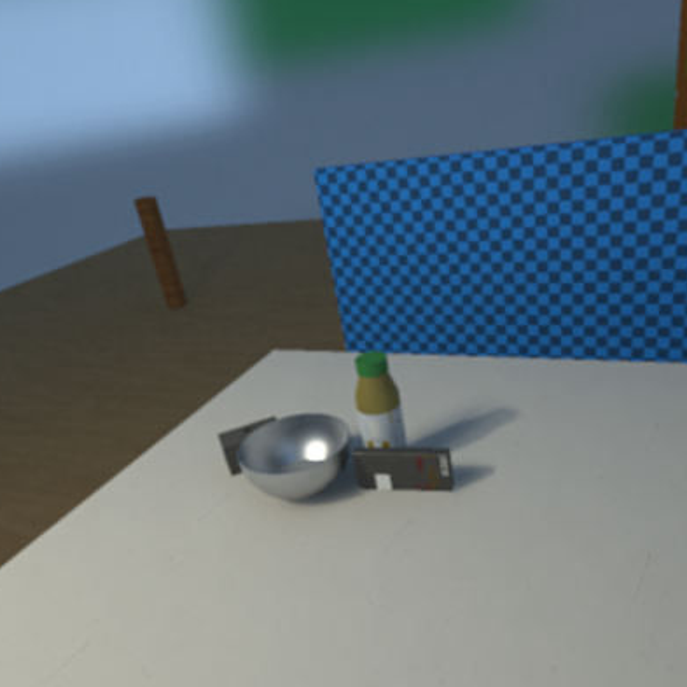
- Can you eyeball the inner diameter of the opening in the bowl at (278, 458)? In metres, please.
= 0.11
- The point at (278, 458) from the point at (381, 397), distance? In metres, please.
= 0.14
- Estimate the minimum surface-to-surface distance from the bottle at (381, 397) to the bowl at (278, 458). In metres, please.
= 0.01
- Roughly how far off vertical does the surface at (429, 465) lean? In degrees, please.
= 0
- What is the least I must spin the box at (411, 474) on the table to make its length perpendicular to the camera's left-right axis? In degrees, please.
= 69
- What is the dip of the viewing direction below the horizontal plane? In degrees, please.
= 22
